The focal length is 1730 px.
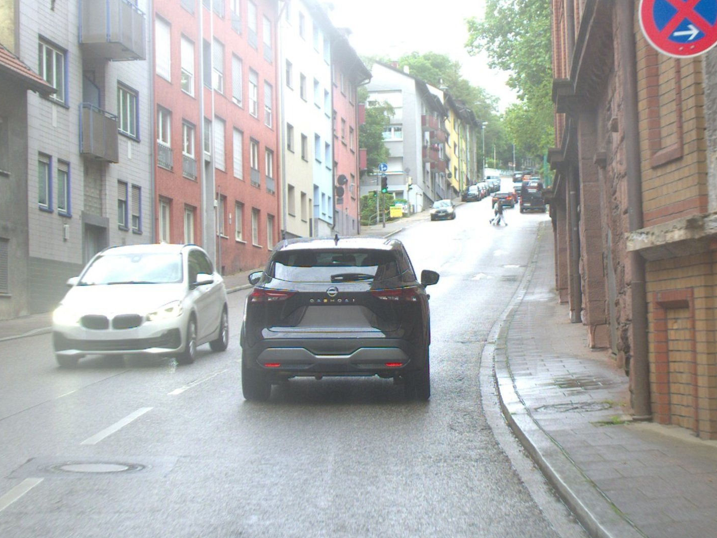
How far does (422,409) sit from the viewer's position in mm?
15785

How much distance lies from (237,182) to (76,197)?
19685 mm

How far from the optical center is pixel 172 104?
169ft

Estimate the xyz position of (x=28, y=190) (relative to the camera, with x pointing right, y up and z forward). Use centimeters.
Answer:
(-722, 171, 3773)

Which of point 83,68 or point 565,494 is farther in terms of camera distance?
point 83,68

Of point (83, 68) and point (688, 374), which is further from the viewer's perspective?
point (83, 68)

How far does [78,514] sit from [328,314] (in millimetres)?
6135

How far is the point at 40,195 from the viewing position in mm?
38551

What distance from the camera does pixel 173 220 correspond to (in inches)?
2021

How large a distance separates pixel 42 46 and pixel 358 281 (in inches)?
986

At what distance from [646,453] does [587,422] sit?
2.17 m

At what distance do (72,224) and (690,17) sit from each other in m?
31.7

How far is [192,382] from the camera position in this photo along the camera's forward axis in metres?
19.5

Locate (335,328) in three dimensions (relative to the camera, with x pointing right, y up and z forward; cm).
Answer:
(-21, -53, 1574)

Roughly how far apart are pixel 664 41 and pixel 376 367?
5613 millimetres

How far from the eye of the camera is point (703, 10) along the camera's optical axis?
10864mm

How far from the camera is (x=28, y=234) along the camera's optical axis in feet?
124

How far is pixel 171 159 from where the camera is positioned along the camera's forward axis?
51377 mm

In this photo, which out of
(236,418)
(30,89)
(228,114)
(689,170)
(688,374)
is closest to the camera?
(689,170)

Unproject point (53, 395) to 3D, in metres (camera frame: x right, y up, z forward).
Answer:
(-3.17, -1.31, 18.00)

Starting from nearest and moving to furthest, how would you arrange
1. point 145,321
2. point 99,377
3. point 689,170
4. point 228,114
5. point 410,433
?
point 689,170 → point 410,433 → point 99,377 → point 145,321 → point 228,114

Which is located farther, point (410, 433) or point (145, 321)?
point (145, 321)

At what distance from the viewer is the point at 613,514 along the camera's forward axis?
9.63m
